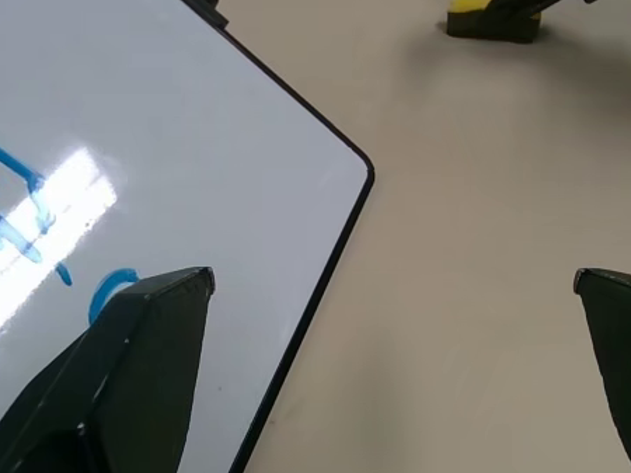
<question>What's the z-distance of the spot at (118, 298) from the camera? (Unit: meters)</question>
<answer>0.079 m</answer>
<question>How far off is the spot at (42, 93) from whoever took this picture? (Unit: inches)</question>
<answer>7.6 in</answer>
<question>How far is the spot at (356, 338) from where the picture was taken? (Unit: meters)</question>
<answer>0.212 m</answer>
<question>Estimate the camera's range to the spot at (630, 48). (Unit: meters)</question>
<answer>0.370 m</answer>
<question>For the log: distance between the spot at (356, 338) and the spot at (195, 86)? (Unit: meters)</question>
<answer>0.125 m</answer>
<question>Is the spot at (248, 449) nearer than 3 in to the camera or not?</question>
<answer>No</answer>
